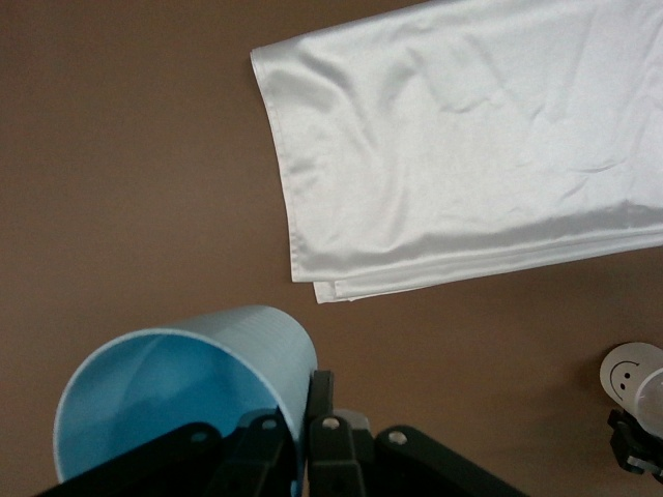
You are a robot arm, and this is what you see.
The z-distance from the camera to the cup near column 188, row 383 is 18 centimeters.
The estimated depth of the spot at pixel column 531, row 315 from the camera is 54 centimeters.
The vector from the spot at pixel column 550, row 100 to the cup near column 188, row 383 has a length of 52 centimeters.
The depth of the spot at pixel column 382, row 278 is 55 centimeters.
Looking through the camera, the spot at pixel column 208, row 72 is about 54 centimeters away.
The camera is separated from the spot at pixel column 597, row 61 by 49 centimeters.
